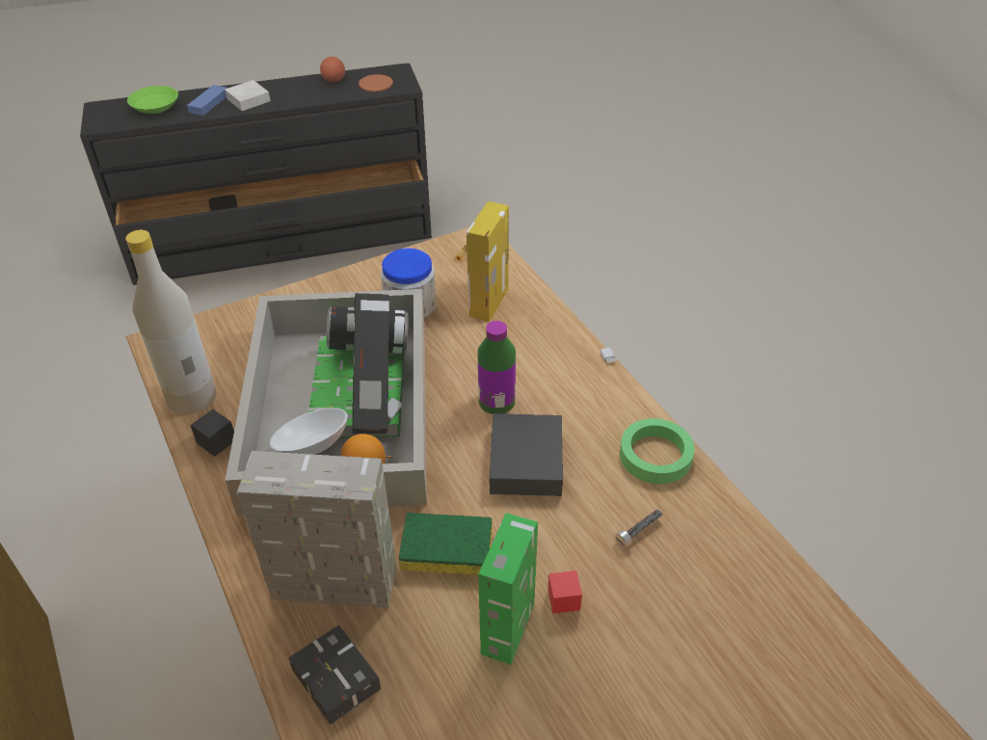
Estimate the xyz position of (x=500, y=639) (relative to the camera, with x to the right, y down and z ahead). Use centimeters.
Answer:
(0.8, 31.1, 106.1)

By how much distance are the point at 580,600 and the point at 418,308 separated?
0.546 m

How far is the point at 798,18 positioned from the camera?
3889 millimetres

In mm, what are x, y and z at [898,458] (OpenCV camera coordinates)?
(943, 205, 2138)

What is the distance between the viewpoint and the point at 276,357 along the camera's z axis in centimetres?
147.7

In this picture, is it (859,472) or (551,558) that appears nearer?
(551,558)

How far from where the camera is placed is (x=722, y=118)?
129.37 inches

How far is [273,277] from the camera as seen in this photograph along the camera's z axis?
8.665 ft

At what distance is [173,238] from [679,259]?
1.410m

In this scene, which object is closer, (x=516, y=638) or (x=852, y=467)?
(x=516, y=638)

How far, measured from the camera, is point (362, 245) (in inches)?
106.77

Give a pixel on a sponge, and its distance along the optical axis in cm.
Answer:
(444, 543), 118.6 cm

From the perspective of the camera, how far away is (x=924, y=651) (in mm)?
1785

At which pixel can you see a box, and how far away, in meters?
[488, 260], 1.452 meters

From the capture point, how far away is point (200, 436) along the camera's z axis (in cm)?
132.0

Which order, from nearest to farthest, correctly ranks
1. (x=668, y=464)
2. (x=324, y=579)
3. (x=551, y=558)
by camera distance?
(x=324, y=579), (x=551, y=558), (x=668, y=464)

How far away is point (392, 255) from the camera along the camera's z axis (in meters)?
1.519

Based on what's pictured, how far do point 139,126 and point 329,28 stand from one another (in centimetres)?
174.3

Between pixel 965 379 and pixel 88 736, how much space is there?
84.19 inches
